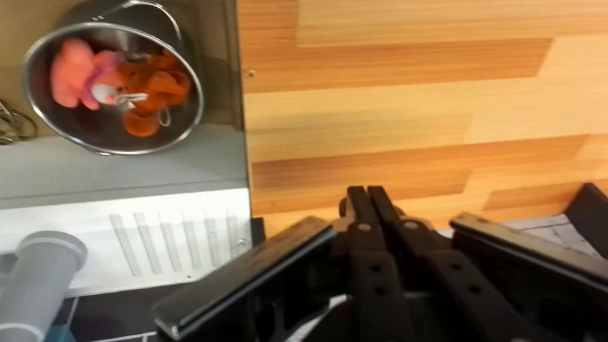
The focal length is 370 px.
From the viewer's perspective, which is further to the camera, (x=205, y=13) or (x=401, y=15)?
(x=205, y=13)

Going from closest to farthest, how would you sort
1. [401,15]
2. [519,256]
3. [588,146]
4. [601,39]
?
1. [519,256]
2. [401,15]
3. [601,39]
4. [588,146]

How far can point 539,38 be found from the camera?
25.8 centimetres

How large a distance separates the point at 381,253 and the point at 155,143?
26.7 centimetres

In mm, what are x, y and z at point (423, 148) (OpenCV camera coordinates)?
(100, -19, 307)

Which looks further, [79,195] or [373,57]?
[79,195]

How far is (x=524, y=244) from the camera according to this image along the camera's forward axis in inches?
4.14

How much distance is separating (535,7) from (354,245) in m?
0.233

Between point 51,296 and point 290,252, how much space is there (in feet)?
0.832

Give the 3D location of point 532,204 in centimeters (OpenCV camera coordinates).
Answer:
(23.6, 3.4, 37.8)

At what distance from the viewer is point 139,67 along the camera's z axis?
291 millimetres

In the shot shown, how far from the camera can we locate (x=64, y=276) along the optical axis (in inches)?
11.36

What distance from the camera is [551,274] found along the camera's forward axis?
9.8 cm

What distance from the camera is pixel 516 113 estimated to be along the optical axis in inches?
11.72

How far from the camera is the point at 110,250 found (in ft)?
1.049

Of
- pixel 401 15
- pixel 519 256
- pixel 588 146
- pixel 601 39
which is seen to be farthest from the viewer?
pixel 588 146

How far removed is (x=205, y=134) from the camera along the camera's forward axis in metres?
0.351

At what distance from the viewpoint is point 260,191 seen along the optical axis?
1.007 ft

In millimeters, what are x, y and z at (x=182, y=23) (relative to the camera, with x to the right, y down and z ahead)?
(-96, -117, 296)

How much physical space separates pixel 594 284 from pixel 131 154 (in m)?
0.317

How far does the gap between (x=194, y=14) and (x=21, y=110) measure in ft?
0.570

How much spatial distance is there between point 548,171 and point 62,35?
423 millimetres

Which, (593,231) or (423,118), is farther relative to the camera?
(593,231)
